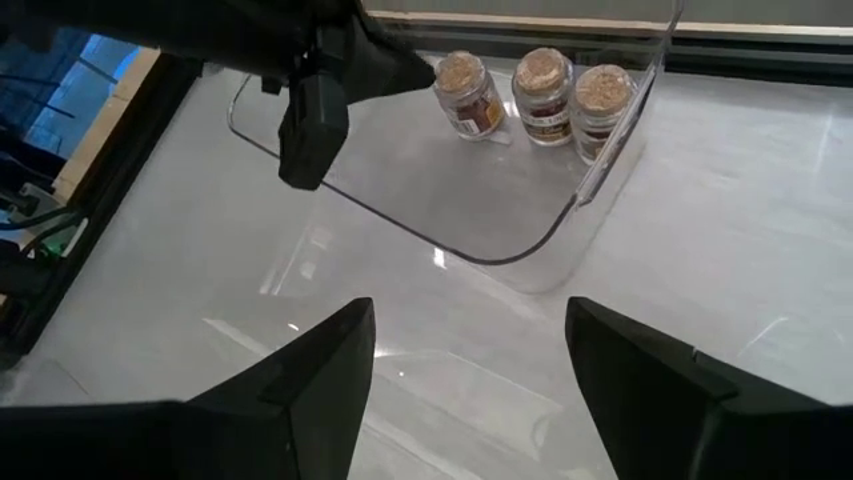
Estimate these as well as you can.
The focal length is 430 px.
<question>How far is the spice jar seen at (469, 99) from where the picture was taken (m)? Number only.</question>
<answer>0.290</answer>
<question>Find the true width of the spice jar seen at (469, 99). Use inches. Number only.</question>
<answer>1.5</answer>
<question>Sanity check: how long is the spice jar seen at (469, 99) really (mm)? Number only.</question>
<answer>63</answer>
